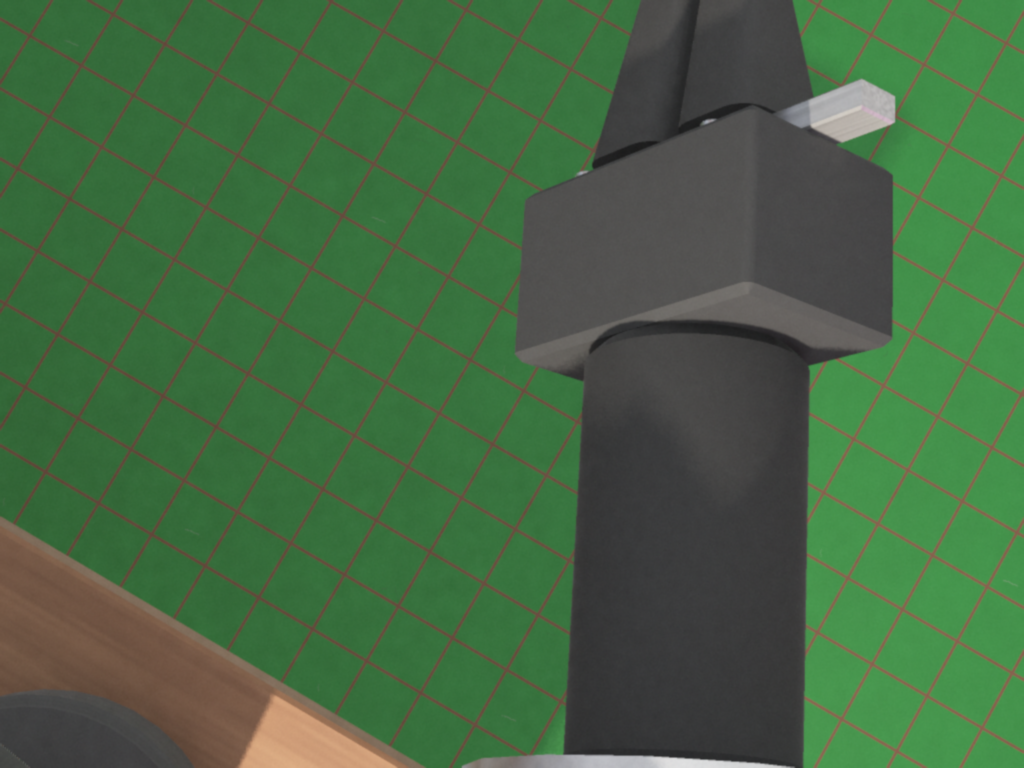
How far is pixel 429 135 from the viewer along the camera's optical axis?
161.6 cm

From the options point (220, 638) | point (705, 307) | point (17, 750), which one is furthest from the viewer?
point (220, 638)

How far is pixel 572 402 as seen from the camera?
1592 mm

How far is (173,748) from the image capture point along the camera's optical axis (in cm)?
65.3

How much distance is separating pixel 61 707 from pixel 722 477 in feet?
1.280

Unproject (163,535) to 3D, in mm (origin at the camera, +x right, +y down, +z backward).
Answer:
(-305, 133, -1579)

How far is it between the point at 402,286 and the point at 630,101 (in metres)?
1.252

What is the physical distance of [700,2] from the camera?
13.90 inches

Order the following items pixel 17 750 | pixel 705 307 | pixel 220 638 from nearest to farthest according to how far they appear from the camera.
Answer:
1. pixel 705 307
2. pixel 17 750
3. pixel 220 638

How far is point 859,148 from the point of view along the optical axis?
1616 mm

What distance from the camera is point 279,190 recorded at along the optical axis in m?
1.610

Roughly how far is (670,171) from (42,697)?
15.57 inches

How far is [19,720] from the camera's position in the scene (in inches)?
24.93

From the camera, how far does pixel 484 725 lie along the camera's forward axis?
5.128 feet

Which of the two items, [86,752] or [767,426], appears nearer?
[767,426]

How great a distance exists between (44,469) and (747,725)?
4.464 ft

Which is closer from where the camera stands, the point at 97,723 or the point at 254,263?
the point at 97,723

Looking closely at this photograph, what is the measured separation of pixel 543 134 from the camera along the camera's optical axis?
63.63 inches

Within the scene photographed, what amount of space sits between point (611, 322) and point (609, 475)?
0.097 ft

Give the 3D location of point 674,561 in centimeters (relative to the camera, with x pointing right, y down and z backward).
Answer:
(2.8, 3.0, -30.7)

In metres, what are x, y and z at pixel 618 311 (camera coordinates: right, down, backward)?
(0.019, -0.013, -0.329)

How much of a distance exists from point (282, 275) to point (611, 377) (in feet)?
4.269

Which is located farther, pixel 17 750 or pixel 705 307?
pixel 17 750
